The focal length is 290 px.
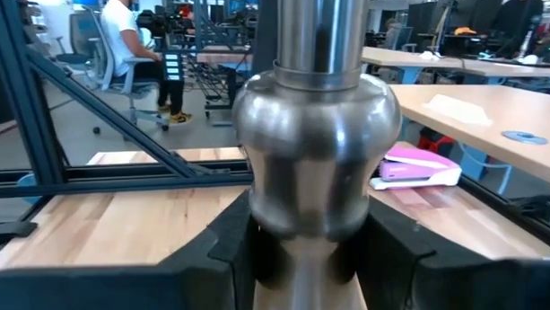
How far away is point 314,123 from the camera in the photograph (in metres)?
0.063

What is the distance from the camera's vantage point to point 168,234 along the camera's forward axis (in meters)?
0.383

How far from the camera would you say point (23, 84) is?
410mm

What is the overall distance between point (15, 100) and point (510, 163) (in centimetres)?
82.9

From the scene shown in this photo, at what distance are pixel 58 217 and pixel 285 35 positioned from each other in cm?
47.2

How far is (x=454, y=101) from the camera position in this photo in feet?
2.579

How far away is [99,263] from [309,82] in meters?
0.370

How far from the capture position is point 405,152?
533 millimetres

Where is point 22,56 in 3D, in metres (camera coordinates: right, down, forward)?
(-0.351, -0.137, 0.395)

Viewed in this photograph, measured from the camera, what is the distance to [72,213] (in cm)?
41.2

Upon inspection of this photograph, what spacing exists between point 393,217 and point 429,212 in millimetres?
440

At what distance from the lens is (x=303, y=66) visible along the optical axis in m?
0.064

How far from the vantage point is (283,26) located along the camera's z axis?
6.5 centimetres

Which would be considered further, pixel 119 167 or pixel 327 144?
pixel 119 167

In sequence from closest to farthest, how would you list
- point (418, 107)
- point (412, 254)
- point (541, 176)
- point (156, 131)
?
point (412, 254), point (541, 176), point (418, 107), point (156, 131)

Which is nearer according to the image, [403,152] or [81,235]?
[81,235]

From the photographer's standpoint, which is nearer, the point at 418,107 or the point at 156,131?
the point at 418,107

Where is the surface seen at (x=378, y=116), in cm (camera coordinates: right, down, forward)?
(2.3, -0.9, 6.6)

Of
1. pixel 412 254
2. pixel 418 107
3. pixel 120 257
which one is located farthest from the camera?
pixel 418 107

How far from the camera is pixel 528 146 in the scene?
1.843 ft

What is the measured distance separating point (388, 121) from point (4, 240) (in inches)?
19.05

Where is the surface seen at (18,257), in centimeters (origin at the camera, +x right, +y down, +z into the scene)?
(-30.2, 12.1, 33.3)

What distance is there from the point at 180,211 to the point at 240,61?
4.849 feet
